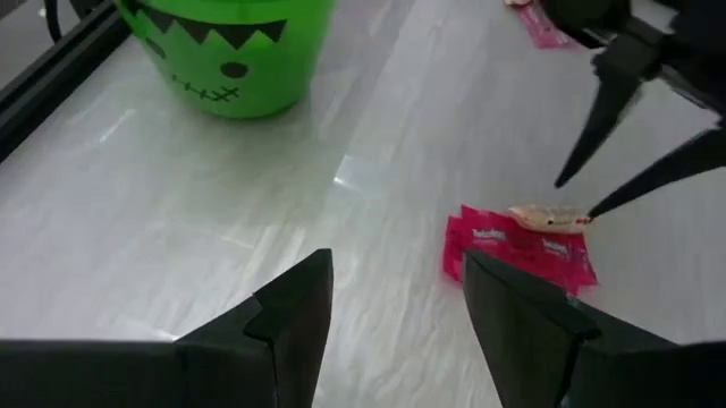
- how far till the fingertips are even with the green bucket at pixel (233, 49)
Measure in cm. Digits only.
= 12.1
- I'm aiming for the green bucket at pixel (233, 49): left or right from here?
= left
